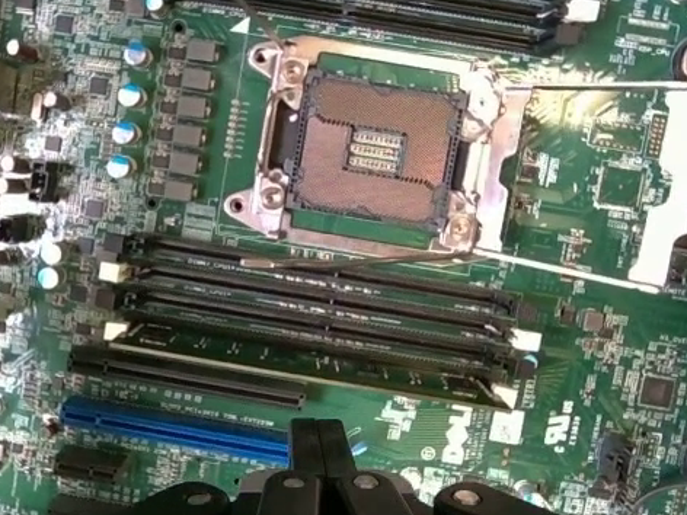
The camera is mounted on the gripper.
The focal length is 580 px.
**Question:** The processor socket — how wide is it in reality in m? Leave out the unit.
**Answer:** 0.06

**Question:** In this picture, how far from the camera is the ram in m? Leave out the unit.
**Answer:** 0.21

**Question:** Estimate depth: the processor socket. In m, please. Leave out the unit.
**Answer:** 0.21

